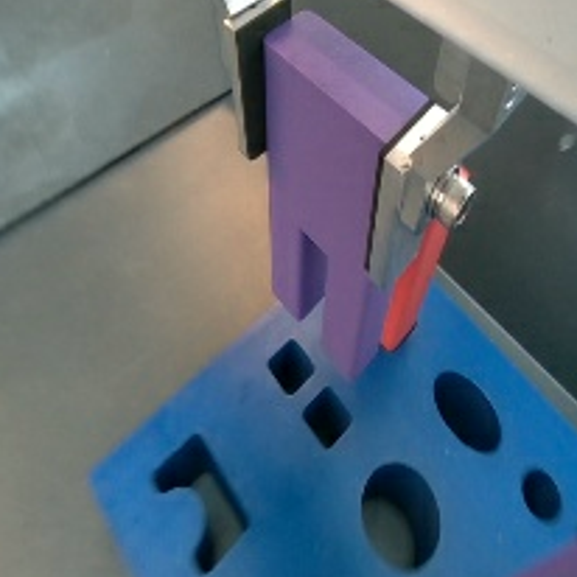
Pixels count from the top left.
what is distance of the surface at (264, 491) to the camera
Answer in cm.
Roughly 23.7 centimetres from the viewpoint.
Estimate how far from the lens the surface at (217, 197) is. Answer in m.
Around 0.401 metres.
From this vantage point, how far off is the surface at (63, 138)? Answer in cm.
39.0 centimetres, roughly.
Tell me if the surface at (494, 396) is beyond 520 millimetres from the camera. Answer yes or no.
No.
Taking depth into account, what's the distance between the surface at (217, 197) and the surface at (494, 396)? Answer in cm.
Around 26.0 centimetres, point to point.
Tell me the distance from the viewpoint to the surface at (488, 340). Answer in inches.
Approximately 11.2 inches.
